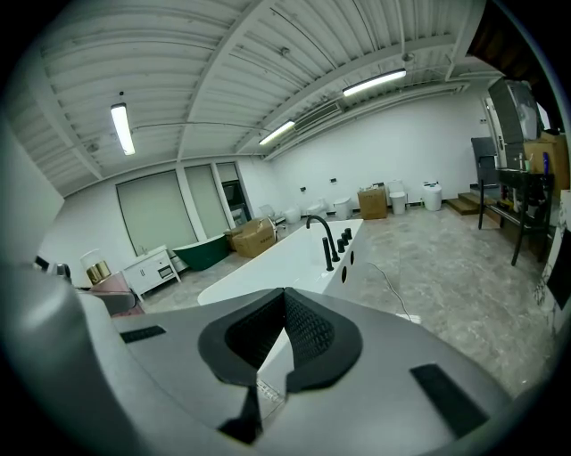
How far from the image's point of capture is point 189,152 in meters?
2.817

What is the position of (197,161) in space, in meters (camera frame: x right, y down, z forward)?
(-2.572, -1.817, 3.189)

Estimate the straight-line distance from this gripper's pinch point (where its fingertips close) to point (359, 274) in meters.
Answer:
1.205

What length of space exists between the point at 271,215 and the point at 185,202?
8.401 feet

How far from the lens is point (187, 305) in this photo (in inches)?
59.71

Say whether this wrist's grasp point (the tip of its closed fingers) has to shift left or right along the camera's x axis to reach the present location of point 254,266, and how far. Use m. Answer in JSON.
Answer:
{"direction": "left", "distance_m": 0.277}

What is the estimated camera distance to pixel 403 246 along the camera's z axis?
148.0cm

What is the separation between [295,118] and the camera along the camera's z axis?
3.047m

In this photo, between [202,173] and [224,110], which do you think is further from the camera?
[202,173]

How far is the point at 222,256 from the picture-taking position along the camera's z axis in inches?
118.03

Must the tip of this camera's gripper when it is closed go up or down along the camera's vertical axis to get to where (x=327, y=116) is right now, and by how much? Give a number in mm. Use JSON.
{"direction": "up", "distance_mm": 2786}

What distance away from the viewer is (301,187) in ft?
15.389

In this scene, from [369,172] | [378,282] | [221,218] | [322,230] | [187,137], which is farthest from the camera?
[221,218]

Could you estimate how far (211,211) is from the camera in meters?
3.585

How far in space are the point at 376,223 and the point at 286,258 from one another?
85.89 inches

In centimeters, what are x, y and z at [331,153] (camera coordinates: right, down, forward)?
(128.6, -214.0, 361.8)

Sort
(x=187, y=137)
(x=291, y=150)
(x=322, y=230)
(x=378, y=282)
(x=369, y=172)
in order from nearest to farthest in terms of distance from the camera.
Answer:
(x=378, y=282) < (x=322, y=230) < (x=187, y=137) < (x=369, y=172) < (x=291, y=150)

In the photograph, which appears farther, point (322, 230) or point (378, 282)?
point (322, 230)

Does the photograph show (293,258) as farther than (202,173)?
No

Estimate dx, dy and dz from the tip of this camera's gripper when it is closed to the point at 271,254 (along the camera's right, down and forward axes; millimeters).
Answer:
(-149, 222, 1147)

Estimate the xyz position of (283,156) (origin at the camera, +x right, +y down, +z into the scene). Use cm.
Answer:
(-18.3, -260.7, 472.6)

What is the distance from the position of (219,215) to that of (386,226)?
4.213 m

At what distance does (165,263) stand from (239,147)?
360.0 centimetres

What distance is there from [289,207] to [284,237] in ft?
6.273

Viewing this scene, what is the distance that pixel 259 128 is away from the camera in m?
2.758

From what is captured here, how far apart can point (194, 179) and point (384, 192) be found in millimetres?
4906

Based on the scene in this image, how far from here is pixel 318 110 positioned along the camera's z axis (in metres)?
2.614
